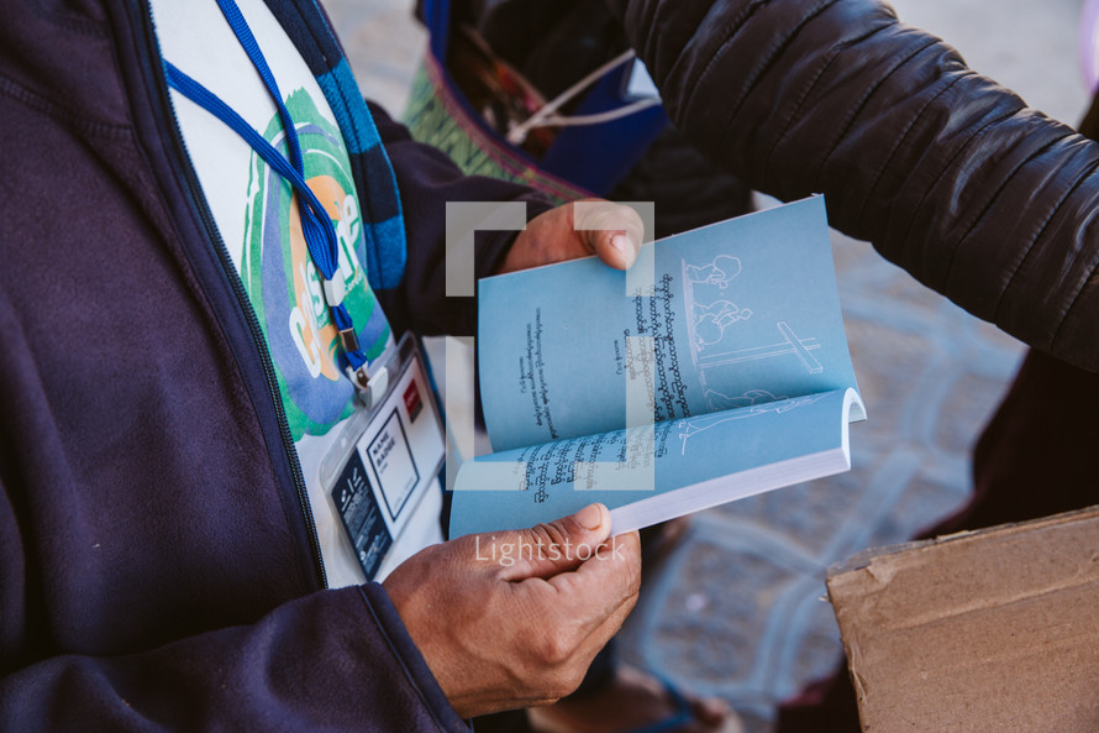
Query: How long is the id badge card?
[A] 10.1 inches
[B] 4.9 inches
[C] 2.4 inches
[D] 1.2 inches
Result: B
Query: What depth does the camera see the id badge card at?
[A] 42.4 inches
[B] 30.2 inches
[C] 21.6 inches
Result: C
